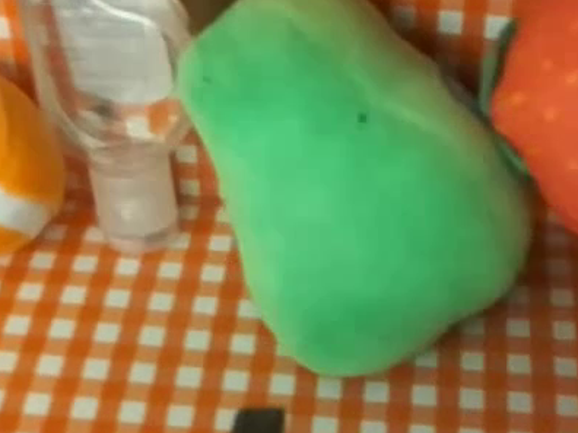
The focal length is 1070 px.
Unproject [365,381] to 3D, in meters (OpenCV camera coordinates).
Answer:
(0.017, 0.037, 0.235)

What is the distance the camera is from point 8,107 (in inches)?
9.88

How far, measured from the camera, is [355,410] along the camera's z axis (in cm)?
22.9

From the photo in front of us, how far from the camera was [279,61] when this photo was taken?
21.3 cm

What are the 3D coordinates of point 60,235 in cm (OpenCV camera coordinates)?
(-5.7, 0.5, 27.3)

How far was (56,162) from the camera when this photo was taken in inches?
10.21

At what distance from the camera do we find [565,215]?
0.703 ft

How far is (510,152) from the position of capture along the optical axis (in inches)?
8.55

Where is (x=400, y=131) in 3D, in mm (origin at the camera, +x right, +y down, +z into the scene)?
(22, -16, 208)

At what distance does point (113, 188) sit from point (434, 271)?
0.089 meters

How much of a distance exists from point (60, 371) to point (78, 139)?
5.7 cm

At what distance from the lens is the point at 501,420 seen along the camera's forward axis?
226 mm

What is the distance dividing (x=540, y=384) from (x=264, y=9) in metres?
0.100

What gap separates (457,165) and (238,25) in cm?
5.2

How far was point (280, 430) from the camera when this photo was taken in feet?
0.476

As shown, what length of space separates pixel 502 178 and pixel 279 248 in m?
0.047

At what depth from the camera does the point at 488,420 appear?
0.227 m
